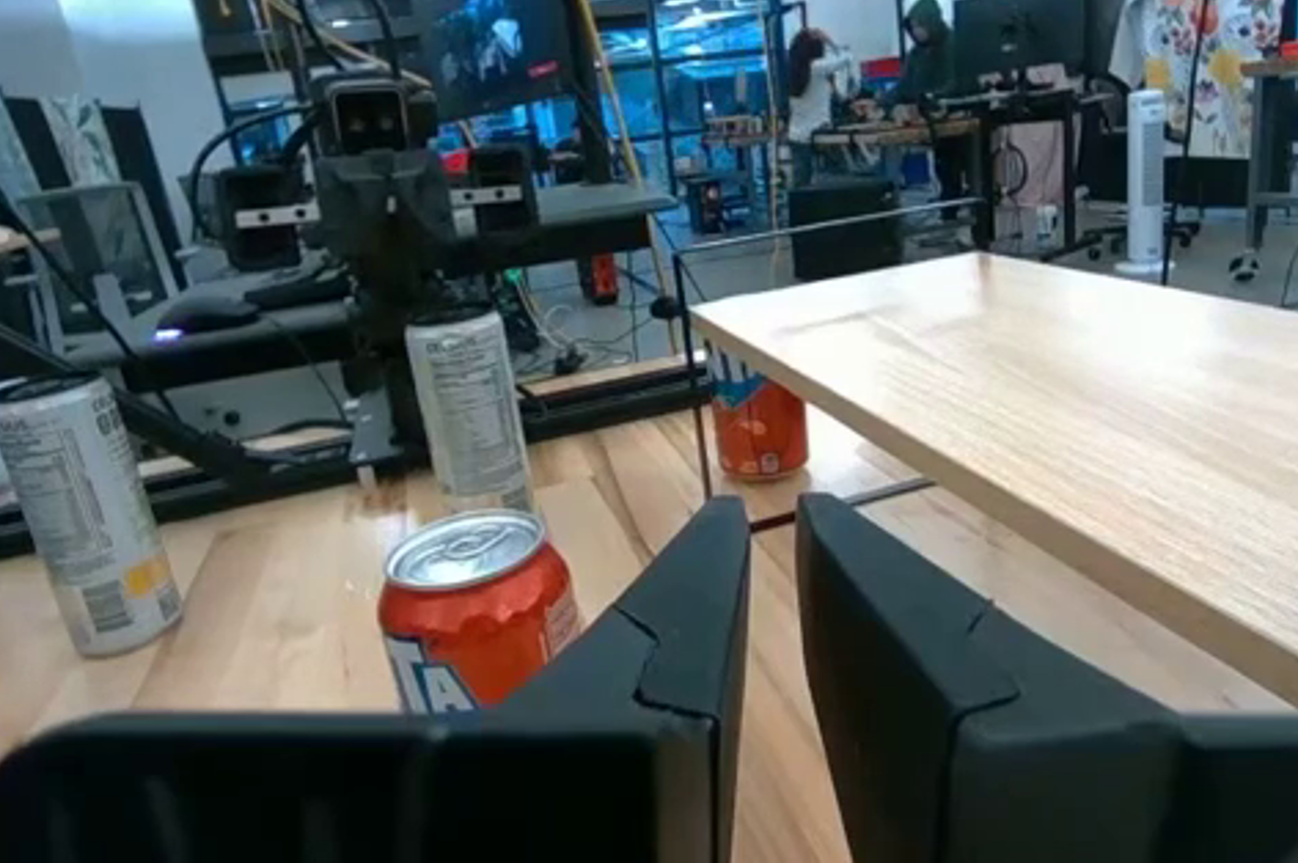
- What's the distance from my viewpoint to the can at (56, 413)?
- 46.4 cm
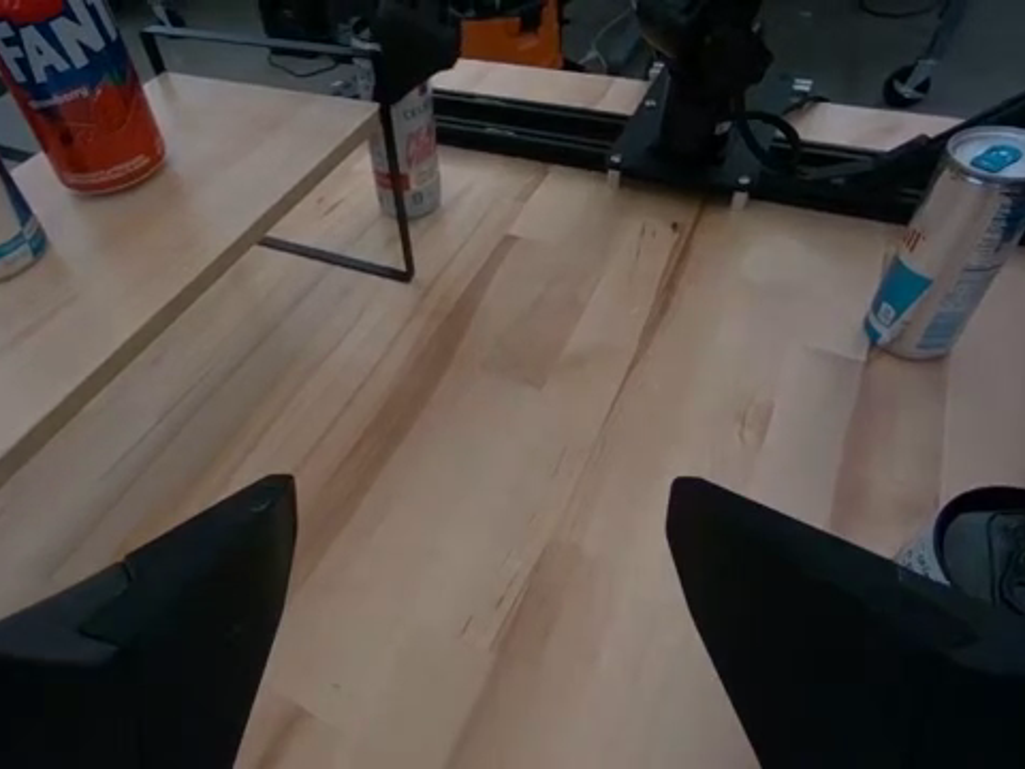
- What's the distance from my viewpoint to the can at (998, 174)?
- 35.6 cm
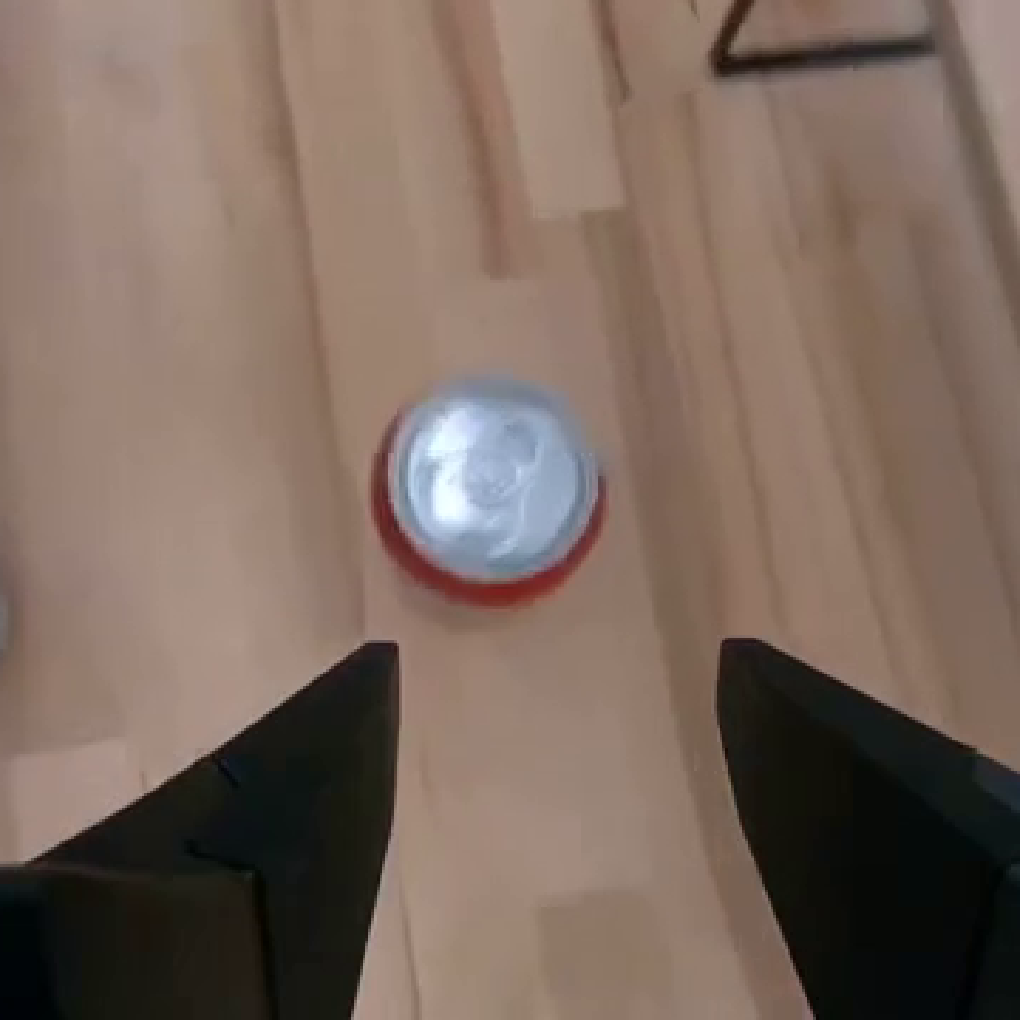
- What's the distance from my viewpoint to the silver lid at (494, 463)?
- 23.9 cm
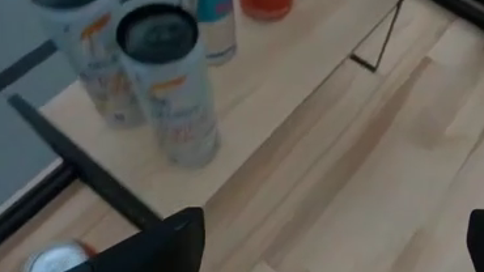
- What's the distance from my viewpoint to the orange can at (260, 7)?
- 47.4 cm
